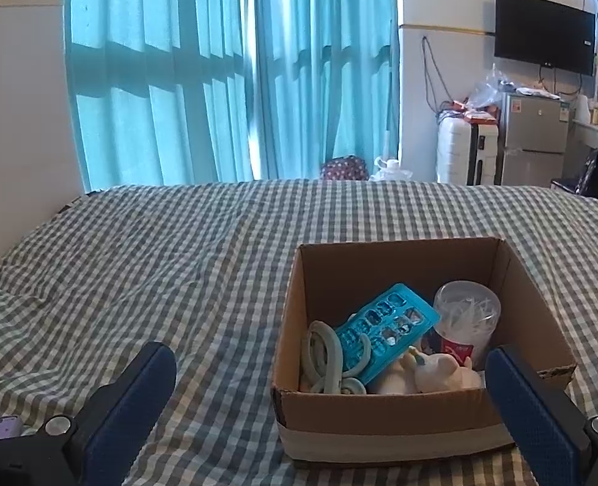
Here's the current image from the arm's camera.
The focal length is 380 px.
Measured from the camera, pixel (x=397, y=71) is 2.07m away.
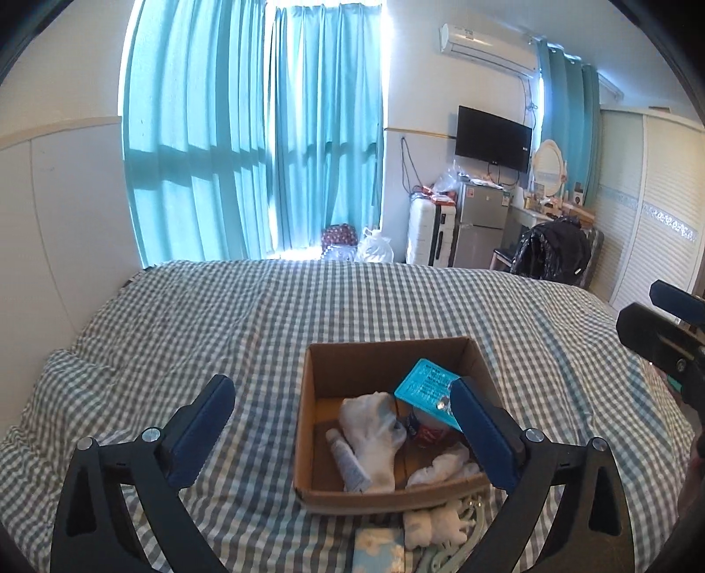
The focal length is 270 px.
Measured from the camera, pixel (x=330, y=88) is 1.71m away.
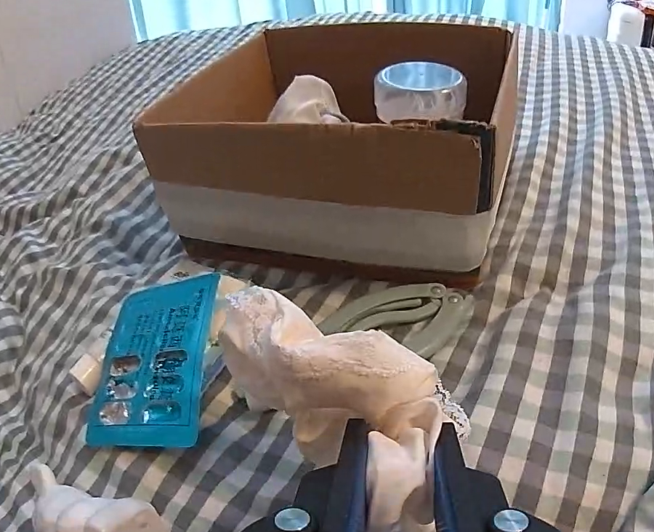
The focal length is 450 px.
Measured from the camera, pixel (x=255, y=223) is 0.27m away.
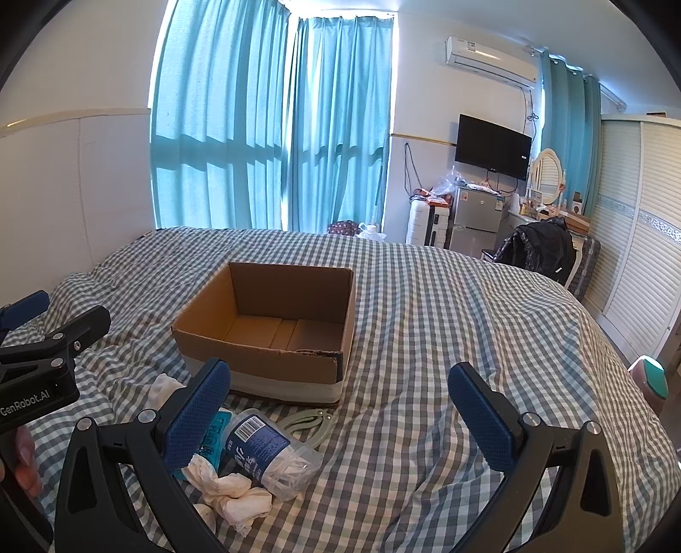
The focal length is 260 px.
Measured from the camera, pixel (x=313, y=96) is 1.93m away.
